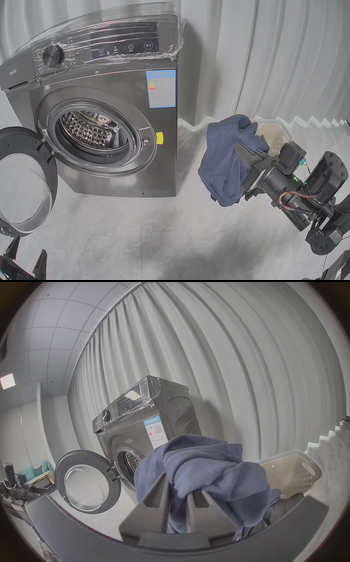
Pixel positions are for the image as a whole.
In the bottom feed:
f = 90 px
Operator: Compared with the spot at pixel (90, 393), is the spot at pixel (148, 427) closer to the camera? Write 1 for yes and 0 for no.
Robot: 1
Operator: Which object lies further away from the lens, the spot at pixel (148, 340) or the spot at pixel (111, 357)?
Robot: The spot at pixel (111, 357).
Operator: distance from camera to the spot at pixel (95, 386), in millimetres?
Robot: 1233 millimetres.
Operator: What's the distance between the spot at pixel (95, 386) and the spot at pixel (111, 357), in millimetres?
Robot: 596 millimetres.
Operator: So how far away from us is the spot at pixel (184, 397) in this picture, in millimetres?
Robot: 493 millimetres.
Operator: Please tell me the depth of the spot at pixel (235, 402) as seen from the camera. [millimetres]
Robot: 673 millimetres.
